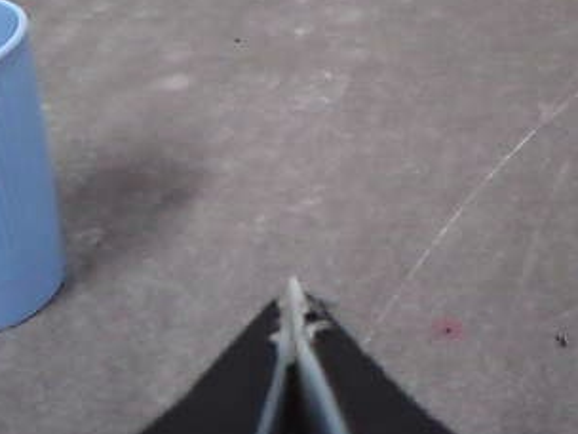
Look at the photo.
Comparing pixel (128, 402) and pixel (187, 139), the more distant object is pixel (187, 139).
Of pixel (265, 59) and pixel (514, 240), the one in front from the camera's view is pixel (514, 240).
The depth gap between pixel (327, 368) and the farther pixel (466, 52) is 35 cm.
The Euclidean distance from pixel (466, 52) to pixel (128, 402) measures 27 cm.
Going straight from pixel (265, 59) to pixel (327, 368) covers 39 cm.
